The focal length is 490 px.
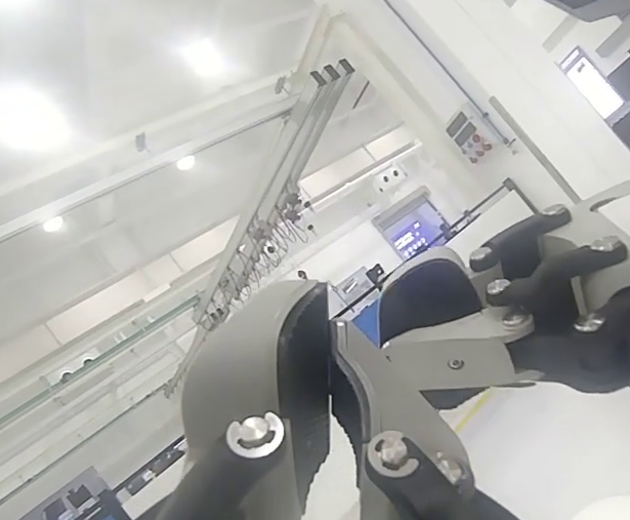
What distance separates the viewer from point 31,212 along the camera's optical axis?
14.581ft

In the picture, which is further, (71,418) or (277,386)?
(71,418)

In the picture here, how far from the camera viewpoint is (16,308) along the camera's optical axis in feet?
16.995

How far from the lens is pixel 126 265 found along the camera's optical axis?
19.086 feet

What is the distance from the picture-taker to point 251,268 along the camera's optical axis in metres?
6.382

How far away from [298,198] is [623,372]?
20.057 feet

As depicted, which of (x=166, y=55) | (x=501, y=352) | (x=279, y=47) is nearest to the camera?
(x=501, y=352)

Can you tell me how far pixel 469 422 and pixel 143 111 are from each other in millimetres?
4188

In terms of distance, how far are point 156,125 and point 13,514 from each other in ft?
13.221

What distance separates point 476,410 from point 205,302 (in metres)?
4.166

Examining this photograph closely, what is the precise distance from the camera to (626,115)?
548.9 cm

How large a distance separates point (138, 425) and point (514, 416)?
4.202m

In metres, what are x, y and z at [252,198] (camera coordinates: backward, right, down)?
(-5.978, -0.736, -0.716)

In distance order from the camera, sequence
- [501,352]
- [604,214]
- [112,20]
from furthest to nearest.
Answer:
[112,20] → [604,214] → [501,352]

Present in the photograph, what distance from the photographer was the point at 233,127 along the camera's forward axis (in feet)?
18.081

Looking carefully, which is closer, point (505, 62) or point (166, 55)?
point (505, 62)

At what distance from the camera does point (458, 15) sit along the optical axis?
14.999 ft

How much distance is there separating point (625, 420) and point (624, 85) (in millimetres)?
5044

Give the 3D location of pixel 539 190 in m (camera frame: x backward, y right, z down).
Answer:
(-4.562, 2.077, -0.646)

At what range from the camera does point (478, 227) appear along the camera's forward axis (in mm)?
4433

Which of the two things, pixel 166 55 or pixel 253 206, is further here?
pixel 253 206

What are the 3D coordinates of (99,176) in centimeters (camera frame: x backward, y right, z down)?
(-486.0, -205.9, -78.7)

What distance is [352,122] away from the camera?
6.294 metres
